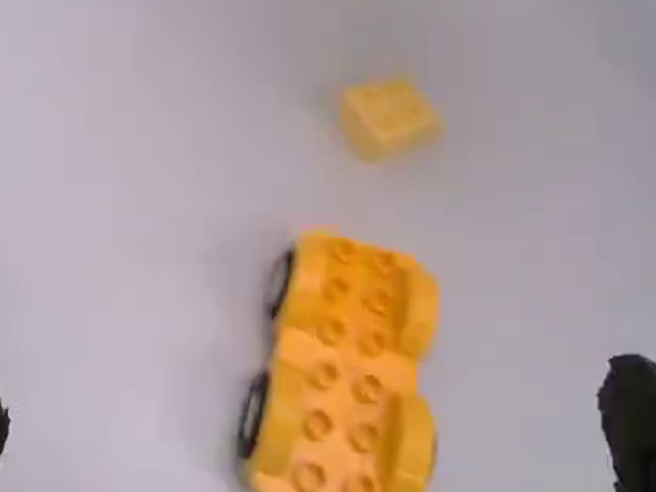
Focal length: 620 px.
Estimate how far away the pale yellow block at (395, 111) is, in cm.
30.3
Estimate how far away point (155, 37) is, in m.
0.30
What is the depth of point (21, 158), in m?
0.25
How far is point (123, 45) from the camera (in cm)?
29.4
